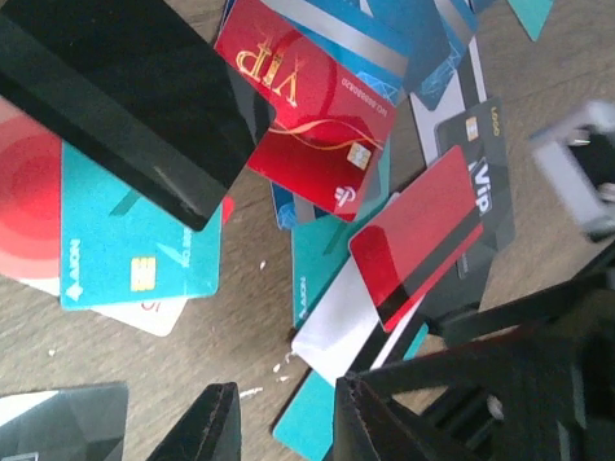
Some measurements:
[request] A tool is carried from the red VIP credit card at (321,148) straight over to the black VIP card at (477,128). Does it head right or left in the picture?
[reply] right
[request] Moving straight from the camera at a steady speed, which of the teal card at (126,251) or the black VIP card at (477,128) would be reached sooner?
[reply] the teal card
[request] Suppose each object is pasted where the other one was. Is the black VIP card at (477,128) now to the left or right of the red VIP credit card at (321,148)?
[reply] left
